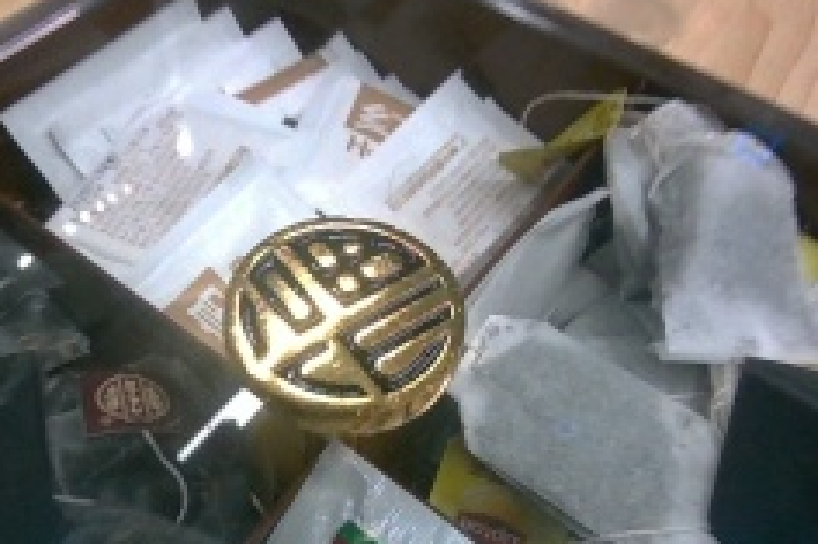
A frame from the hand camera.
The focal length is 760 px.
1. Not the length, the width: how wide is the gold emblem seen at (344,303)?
0.03 m
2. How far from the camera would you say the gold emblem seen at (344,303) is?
Close to 0.10 m.
